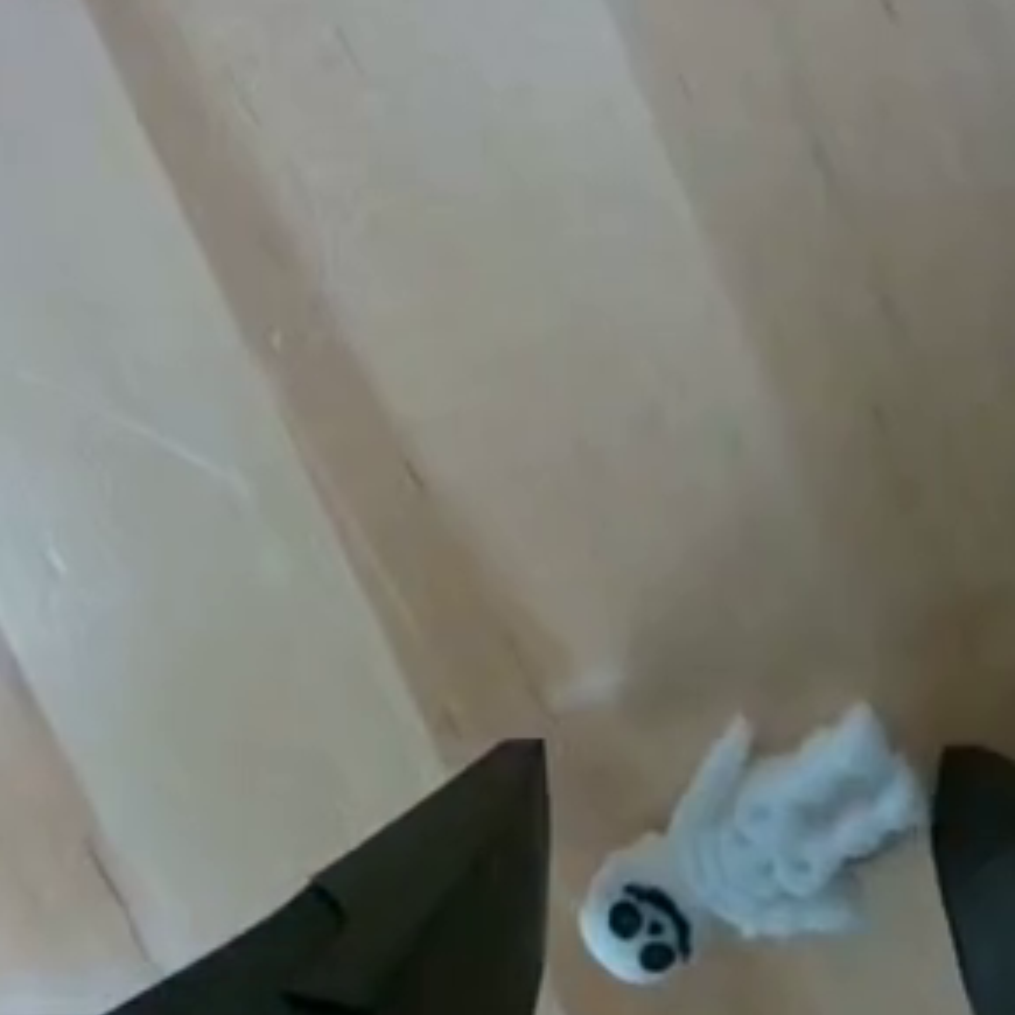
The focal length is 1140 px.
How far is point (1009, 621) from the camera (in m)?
0.104
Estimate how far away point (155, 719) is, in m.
0.126
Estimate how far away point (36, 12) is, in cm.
10.9
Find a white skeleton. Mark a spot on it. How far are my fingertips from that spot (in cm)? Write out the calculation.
Where the fingertips would meet: pixel (748, 793), depth ≈ 11.0 cm
White skeleton: pixel (761, 869), depth ≈ 11.3 cm
Forward = object depth - fingertip depth = 11.3 - 11.0 = 0.3 cm
Right of the fingertips ≈ 0.2 cm
Down from the fingertips ≈ 0.8 cm
Distance = √(forward² + right² + down²) = √(0.3² + 0.2² + 0.8²) = 0.9 cm
